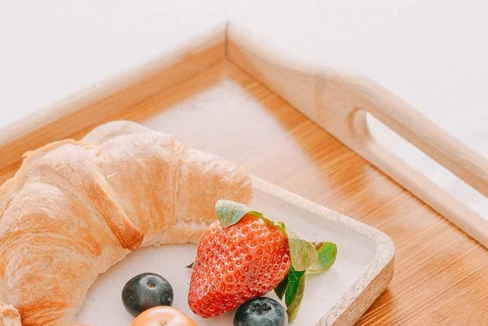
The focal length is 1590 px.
Verify: width of the strawberry @ 237,261 > 2in? (yes/no)
No.
